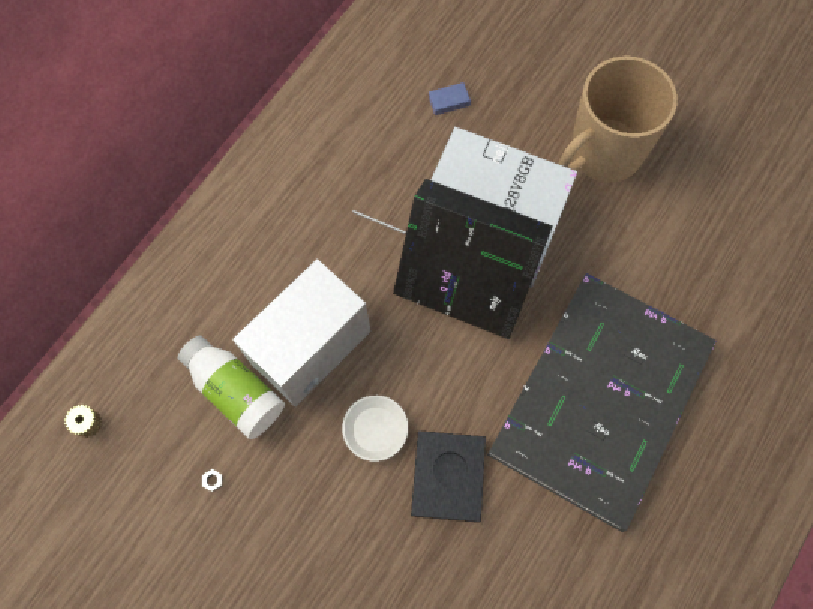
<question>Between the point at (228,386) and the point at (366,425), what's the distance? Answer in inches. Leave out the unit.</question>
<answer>5.1</answer>
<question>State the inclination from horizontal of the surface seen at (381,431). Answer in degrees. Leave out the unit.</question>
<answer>0</answer>
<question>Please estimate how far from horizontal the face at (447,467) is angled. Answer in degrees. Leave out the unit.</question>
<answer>0</answer>
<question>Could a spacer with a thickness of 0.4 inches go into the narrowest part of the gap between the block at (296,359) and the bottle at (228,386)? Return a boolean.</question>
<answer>False</answer>
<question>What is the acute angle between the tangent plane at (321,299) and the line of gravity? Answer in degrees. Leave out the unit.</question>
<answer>90</answer>
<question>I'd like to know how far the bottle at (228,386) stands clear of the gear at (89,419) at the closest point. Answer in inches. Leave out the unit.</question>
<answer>3.5</answer>
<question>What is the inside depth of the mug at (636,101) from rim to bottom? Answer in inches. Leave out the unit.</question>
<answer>3.9</answer>
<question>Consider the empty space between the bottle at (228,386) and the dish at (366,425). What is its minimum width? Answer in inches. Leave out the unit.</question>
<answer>2.2</answer>
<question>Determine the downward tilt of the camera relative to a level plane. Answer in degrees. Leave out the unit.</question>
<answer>72</answer>
